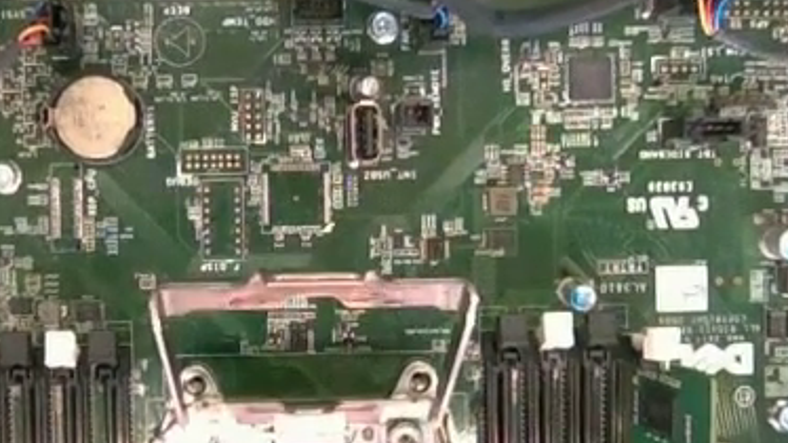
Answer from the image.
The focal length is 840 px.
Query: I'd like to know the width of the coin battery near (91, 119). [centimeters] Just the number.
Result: 2.3
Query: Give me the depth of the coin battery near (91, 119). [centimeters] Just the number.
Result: 20.2
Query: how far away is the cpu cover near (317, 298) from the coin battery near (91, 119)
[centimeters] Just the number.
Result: 7.0
